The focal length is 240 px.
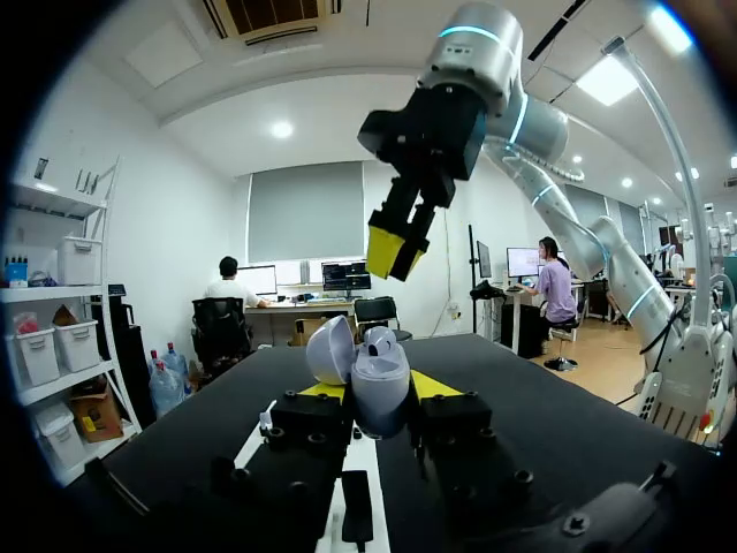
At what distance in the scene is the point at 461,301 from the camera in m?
3.018

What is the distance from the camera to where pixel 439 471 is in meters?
0.051

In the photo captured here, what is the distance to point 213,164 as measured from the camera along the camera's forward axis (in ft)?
7.316

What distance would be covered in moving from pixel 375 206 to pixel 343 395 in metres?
3.030

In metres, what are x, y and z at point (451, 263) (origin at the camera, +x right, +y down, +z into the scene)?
(0.925, -0.228, 3.010)

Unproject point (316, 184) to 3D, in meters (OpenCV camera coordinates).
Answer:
(-0.823, -1.244, 2.894)

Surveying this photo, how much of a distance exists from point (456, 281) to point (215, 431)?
304.4cm

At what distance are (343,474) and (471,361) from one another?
415 mm

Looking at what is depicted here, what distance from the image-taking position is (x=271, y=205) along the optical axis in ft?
9.375

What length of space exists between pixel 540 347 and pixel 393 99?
9.184 ft

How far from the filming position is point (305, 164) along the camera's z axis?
2842 mm

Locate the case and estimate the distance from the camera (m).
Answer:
(371, 381), 0.090 m

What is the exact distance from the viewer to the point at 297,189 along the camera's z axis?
2.878 meters

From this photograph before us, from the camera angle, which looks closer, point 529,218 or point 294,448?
point 294,448

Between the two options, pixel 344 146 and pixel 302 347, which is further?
pixel 344 146

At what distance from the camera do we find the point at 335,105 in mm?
1712

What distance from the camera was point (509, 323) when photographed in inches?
92.70
